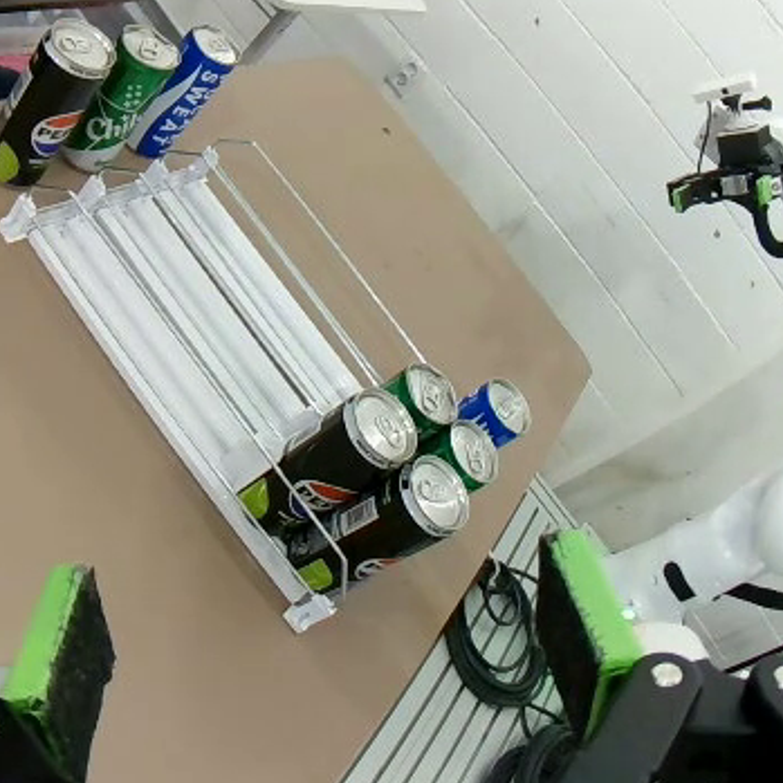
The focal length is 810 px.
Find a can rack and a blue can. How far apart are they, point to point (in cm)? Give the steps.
Can rack: pixel (194, 308), depth ≈ 66.6 cm
Blue can: pixel (496, 407), depth ≈ 63.4 cm
Gap in the image plane ≈ 25.7 cm
Depth gap = 66.6 − 63.4 = 3.2 cm
Total distance = √(gap in the image plane² + depth gap²) = √(25.7² + 3.2²) = 25.9 cm
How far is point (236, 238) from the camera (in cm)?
75.1
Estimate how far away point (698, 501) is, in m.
2.10
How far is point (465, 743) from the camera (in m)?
0.79
